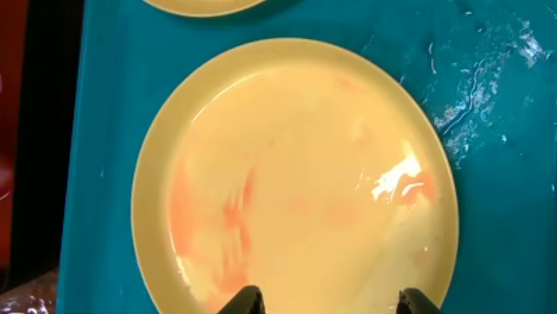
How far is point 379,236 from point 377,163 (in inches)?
1.49

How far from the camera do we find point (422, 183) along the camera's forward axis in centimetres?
22.2

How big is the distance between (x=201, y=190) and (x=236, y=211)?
26mm

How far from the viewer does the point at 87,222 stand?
31.5 centimetres

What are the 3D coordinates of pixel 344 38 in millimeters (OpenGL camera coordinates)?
(36, 65, -244)

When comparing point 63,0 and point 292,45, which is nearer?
point 292,45

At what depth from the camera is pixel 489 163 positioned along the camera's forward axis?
21.2 cm

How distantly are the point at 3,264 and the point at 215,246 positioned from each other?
17.9cm

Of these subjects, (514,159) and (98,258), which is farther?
(98,258)

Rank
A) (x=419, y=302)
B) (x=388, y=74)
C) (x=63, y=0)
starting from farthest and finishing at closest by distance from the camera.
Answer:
(x=63, y=0) > (x=388, y=74) > (x=419, y=302)

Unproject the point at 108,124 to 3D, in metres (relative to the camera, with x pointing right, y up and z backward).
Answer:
(-0.112, 0.022, -0.314)

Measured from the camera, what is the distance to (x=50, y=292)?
13.35 inches

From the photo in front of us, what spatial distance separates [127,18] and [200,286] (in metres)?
0.179

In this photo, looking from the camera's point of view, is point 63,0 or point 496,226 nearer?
point 496,226

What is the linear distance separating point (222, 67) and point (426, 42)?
114 millimetres

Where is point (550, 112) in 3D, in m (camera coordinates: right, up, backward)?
(0.129, 0.021, -0.201)

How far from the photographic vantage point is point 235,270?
10.65 inches

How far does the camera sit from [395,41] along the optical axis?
0.232 m

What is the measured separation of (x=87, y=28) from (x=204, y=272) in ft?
0.575

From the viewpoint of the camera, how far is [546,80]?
0.201 m

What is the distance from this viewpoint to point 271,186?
26.0 cm

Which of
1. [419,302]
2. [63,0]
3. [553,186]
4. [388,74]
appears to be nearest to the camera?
[419,302]

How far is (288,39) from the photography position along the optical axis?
245mm
